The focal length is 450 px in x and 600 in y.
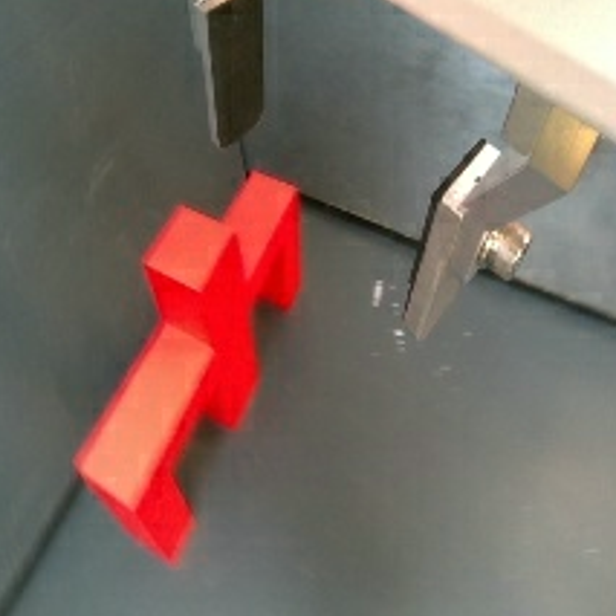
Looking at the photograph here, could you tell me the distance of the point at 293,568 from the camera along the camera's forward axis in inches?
9.20

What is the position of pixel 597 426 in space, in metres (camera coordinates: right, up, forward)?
(0.167, -0.051, 0.267)

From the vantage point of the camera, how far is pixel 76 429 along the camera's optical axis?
0.819 ft

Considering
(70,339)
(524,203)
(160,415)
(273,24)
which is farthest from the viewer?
(273,24)

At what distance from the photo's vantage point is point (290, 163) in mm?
349

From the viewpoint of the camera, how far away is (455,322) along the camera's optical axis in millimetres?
302

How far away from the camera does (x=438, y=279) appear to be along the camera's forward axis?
0.126 m

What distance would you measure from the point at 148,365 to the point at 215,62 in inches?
4.40

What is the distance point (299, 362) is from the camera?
28.9 cm

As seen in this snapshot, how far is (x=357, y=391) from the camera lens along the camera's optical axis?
11.00 inches

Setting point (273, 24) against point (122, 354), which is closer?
point (122, 354)

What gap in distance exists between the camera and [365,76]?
0.325 metres

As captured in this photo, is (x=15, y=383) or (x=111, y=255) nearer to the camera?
(x=15, y=383)

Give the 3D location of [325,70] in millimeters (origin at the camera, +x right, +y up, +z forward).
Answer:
(13, 133, 334)

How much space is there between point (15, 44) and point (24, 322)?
121 mm

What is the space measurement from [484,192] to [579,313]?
0.240 m

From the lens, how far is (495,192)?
104 millimetres

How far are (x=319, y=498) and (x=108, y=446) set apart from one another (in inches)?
4.47

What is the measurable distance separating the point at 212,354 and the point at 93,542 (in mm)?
108

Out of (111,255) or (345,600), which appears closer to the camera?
(345,600)

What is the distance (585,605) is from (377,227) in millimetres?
210

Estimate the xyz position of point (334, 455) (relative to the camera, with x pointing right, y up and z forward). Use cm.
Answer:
(1.5, -6.3, 26.1)

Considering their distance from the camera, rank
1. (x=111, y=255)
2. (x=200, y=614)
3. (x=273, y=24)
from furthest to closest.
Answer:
(x=273, y=24), (x=111, y=255), (x=200, y=614)
